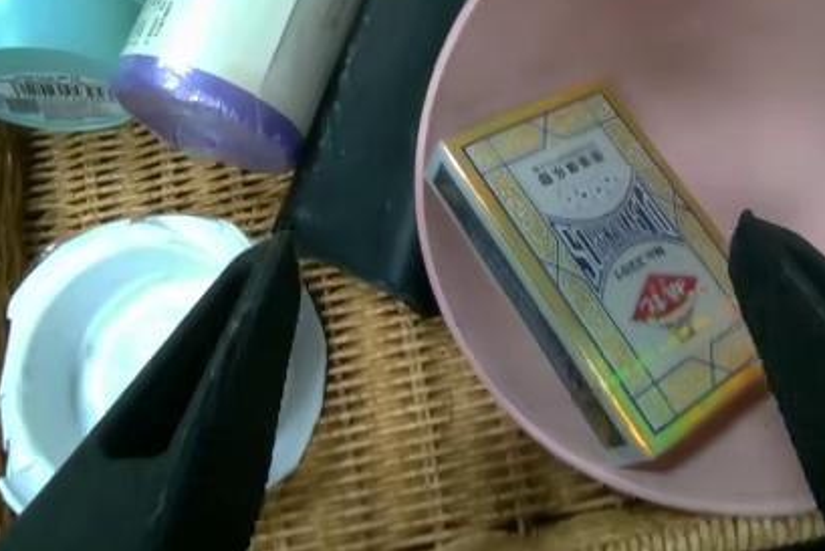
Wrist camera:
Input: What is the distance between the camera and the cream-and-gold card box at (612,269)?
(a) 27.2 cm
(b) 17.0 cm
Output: b
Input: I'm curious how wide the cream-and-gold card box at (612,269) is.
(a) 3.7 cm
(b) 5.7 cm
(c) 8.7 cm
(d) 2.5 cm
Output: b
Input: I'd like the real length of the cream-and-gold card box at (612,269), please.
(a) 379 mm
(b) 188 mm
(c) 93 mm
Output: c
